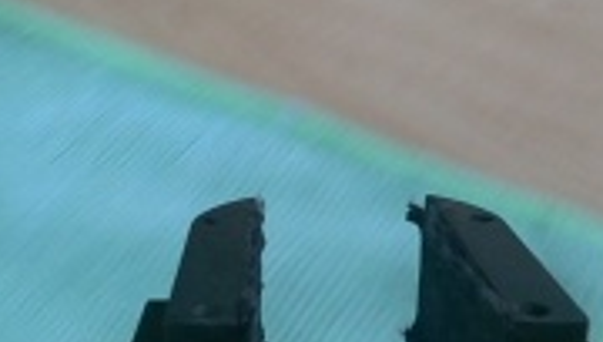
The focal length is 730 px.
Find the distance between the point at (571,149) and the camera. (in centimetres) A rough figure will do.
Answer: 17 centimetres
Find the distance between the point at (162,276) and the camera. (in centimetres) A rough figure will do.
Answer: 15 centimetres
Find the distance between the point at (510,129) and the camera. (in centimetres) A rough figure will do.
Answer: 17 centimetres
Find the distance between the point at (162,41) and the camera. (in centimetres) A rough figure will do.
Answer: 20 centimetres
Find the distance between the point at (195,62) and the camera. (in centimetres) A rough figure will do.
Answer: 20 centimetres
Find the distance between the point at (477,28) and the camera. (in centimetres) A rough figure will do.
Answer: 20 centimetres
